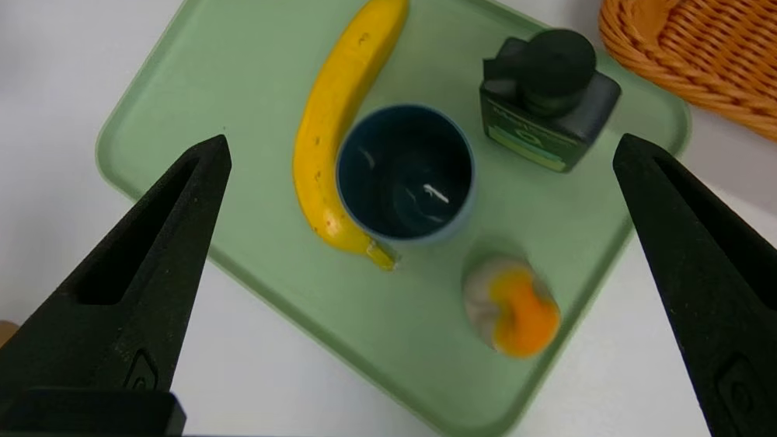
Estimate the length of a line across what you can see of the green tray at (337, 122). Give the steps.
Real size ≈ 38.3 cm
Opposite edges: (174, 18), (597, 289)
Size in the image = √((597 − 174)² + (289 − 18)²) = 502 px
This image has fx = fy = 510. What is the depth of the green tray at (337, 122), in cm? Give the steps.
Depth = focal length × real size / size in the image = 510 × 38.3 / 502 = 38.9 cm
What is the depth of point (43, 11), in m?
0.462
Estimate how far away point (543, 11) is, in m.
0.361
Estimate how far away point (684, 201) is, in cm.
9.1
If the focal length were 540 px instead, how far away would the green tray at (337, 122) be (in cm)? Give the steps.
Depth = focal length × real size / size in the image = 540 × 38.3 / 502 = 41.2 cm
